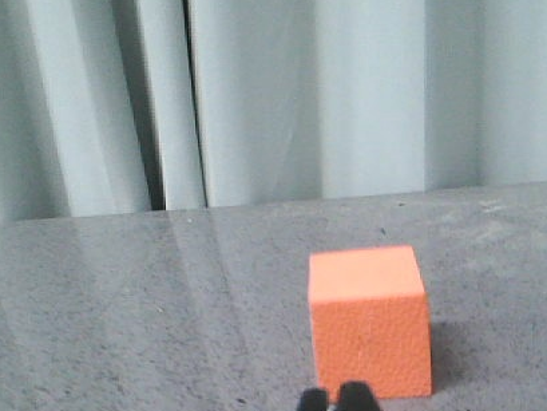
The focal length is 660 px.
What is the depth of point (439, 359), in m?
0.375
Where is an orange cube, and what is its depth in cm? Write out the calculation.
Location: (368, 303)
Edge pixels: (312, 327), (428, 319)
Size in the image = √((428 - 312)² + (327 - 319)²) = 116 px
True size ≈ 5.8 cm
Distance = focal length · true size / size in the image = 660 · 5.8 / 116 = 33.0 cm
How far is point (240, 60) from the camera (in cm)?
64.3
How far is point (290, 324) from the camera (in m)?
0.432
